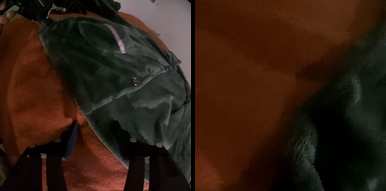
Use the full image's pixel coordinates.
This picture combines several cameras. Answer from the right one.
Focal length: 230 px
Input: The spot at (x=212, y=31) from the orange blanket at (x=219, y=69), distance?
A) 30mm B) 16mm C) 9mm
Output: A
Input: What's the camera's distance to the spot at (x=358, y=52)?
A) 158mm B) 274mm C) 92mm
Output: A
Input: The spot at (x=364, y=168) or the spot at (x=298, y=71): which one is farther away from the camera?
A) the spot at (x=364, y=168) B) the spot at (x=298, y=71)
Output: B
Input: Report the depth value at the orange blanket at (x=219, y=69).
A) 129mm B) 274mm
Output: A
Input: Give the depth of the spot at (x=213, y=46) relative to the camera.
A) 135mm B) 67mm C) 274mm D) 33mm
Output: A
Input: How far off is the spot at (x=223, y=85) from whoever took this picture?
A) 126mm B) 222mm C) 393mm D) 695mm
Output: A
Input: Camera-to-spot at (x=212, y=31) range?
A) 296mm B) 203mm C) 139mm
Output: C
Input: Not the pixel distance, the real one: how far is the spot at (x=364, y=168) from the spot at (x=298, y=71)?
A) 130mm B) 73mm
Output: B
